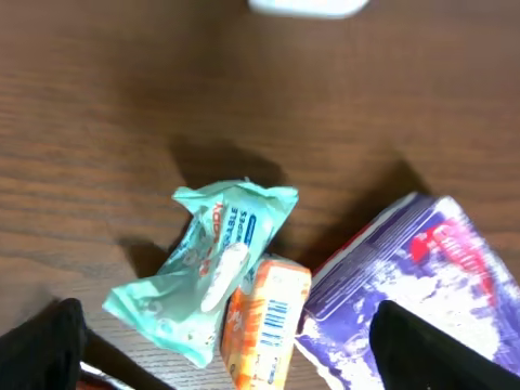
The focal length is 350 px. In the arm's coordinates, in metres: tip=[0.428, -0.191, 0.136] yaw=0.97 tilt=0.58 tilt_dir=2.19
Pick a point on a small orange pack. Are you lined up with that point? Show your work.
Small orange pack: at (263, 319)
Where the gripper would land: (180, 270)
Error right in the picture: about 0.041 m
Error up in the picture: about -0.023 m
Picture right, in the arm's axes = (cos(yaw), sin(yaw)) = (cos(0.97), sin(0.97)) = (0.565, 0.825)
Picture up, in the arm's axes = (-sin(yaw), cos(yaw)) = (-0.825, 0.565)
Move = error right * picture right + error up * picture up = 0.041 * (0.565, 0.825) + (-0.023) * (-0.825, 0.565) = (0.042, 0.021) m
New position = tip + move = (0.428, -0.191) + (0.042, 0.021) = (0.470, -0.170) m
Distance to move = sqrt(0.042^2 + 0.021^2) = 0.047 m
Lined up (within 0.02 m)? 0.047 >= 0.02, so no
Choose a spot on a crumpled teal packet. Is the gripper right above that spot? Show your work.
Crumpled teal packet: at (200, 270)
Where the gripper would land: (180, 270)
Error right in the picture: about 0.010 m
Error up in the picture: about 0.001 m
Picture right, in the arm's axes = (cos(yaw), sin(yaw)) = (cos(0.97), sin(0.97)) = (0.565, 0.825)
Picture up, in the arm's axes = (-sin(yaw), cos(yaw)) = (-0.825, 0.565)
Move = error right * picture right + error up * picture up = 0.010 * (0.565, 0.825) + 0.001 * (-0.825, 0.565) = (0.005, 0.009) m
New position = tip + move = (0.428, -0.191) + (0.005, 0.009) = (0.433, -0.182) m
Distance to move = sqrt(0.005^2 + 0.009^2) = 0.010 m
Lined up (within 0.02 m)? 0.010 < 0.02, so yes
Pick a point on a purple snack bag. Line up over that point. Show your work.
Purple snack bag: at (429, 287)
Where the gripper would land: (180, 270)
Error right in the picture: about 0.132 m
Error up in the picture: about -0.007 m
Picture right, in the arm's axes = (cos(yaw), sin(yaw)) = (cos(0.97), sin(0.97)) = (0.565, 0.825)
Picture up, in the arm's axes = (-sin(yaw), cos(yaw)) = (-0.825, 0.565)
Move = error right * picture right + error up * picture up = 0.132 * (0.565, 0.825) + (-0.007) * (-0.825, 0.565) = (0.080, 0.105) m
New position = tip + move = (0.428, -0.191) + (0.080, 0.105) = (0.508, -0.086) m
Distance to move = sqrt(0.080^2 + 0.105^2) = 0.132 m
Lined up already (within 0.02 m)? 0.132 >= 0.02, so no
